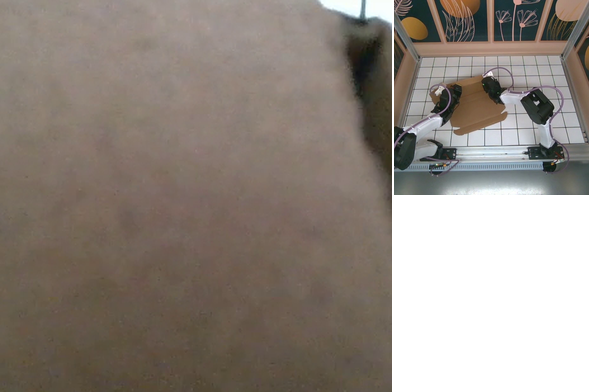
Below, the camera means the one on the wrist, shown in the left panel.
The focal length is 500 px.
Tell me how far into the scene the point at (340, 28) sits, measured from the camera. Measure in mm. Close to 300 millimeters.
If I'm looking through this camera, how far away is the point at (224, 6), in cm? About 29 centimeters.
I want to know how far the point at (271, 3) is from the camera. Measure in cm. 30 centimeters from the camera.
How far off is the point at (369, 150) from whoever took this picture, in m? Somewhere near 0.25 meters.
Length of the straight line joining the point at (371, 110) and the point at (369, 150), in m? Straight line: 0.03 meters.
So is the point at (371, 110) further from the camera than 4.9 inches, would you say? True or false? true
